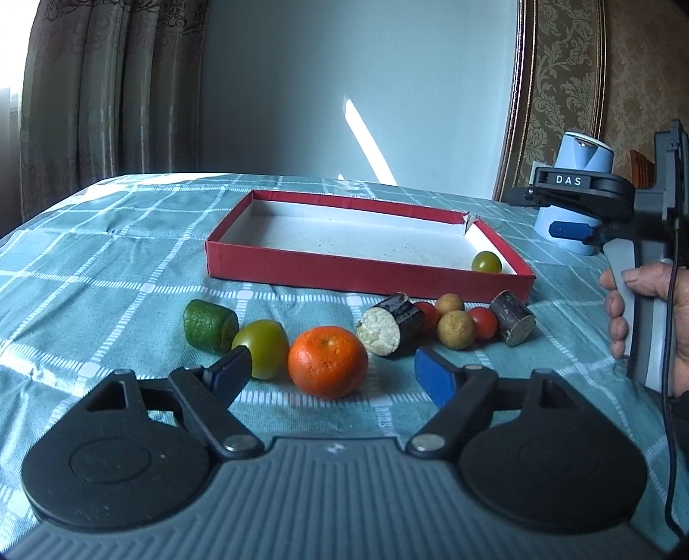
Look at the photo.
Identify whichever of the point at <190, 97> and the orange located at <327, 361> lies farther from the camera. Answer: the point at <190, 97>
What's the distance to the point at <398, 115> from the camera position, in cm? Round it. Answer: 107 cm
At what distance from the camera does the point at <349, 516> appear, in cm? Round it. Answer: 4 cm
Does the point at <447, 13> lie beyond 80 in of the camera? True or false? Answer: false
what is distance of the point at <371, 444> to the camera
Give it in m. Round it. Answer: 0.06 m
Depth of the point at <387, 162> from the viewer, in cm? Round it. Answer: 116 cm
